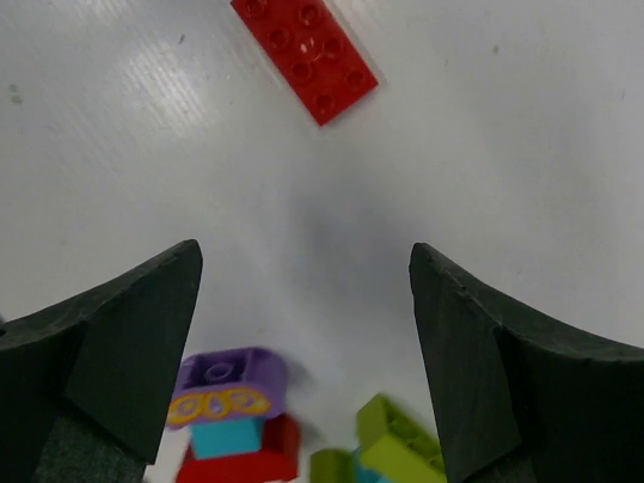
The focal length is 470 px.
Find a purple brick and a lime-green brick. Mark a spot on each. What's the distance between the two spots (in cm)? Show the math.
Purple brick: pixel (232, 384), depth ≈ 21.8 cm
Lime-green brick: pixel (330, 464), depth ≈ 25.5 cm
Gap in the image plane ≈ 7.5 cm
Depth gap = 25.5 − 21.8 = 3.7 cm
Distance = √(gap in the image plane² + depth gap²) = √(7.5² + 3.7²) = 8.4 cm
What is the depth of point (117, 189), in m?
0.228
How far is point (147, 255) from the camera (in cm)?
23.6
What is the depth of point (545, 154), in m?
0.223
